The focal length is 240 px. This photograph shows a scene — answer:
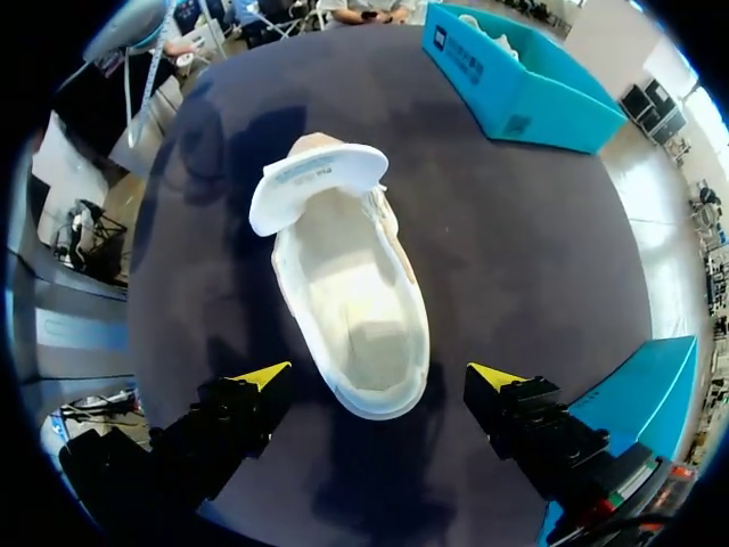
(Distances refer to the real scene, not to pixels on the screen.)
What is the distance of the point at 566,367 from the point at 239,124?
2.078ft

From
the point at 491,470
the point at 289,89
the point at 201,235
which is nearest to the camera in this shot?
the point at 491,470

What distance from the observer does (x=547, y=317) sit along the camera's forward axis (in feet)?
0.805

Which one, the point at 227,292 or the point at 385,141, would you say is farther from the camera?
the point at 385,141

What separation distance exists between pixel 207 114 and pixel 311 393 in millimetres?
564

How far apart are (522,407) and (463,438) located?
0.214 meters

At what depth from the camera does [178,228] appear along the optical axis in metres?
0.262

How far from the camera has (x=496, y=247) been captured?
0.261 meters

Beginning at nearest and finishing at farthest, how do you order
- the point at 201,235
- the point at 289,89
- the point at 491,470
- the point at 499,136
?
the point at 491,470, the point at 201,235, the point at 499,136, the point at 289,89

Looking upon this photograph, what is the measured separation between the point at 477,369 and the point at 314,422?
0.204 meters

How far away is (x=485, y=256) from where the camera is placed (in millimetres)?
259

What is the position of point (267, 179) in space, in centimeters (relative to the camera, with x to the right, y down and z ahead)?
(-4.9, -4.3, 8.8)

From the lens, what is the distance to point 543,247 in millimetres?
263

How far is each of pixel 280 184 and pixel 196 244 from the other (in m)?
0.262

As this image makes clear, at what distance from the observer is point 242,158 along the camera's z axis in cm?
28.5

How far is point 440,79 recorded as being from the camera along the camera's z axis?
32.8 cm

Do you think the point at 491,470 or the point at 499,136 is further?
the point at 499,136

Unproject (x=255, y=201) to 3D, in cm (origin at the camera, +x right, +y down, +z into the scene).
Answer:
(-5.7, -3.6, 9.4)

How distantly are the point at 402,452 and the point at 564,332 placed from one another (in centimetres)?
25.0

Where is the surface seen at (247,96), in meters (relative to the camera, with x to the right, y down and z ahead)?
(-0.270, -0.374, 0.322)

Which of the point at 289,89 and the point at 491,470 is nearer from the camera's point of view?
the point at 491,470

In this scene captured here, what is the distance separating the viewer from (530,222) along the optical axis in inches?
10.61

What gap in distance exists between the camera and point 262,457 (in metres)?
0.207
